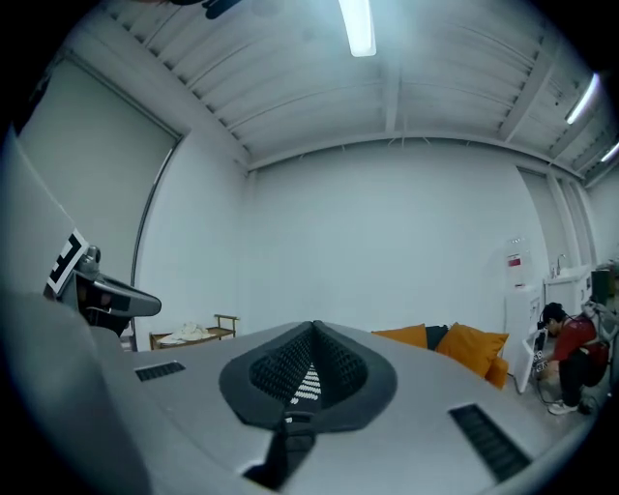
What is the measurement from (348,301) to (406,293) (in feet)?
1.924

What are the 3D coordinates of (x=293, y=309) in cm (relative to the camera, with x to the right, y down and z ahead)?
(-18.7, 67.8, 156.3)

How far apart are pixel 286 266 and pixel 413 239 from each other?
4.730 feet

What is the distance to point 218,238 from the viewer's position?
167.3 centimetres

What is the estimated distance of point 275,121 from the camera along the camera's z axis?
5.172 ft

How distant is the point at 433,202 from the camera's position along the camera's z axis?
53.68 inches

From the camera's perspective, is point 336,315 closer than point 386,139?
Yes

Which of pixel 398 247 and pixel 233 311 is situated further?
pixel 233 311

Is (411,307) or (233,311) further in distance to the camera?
(233,311)

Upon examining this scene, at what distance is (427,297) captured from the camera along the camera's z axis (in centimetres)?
118.8

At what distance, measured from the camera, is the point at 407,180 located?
1.515 metres

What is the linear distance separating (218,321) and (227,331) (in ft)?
1.037

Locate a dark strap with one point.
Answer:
(282, 453)

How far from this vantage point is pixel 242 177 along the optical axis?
6.850 feet

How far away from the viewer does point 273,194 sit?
6.739 ft

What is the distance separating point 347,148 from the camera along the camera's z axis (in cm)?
188.0

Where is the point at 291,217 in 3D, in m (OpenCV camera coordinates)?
(-0.241, -0.415, 1.861)

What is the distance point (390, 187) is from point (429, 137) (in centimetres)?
124.9
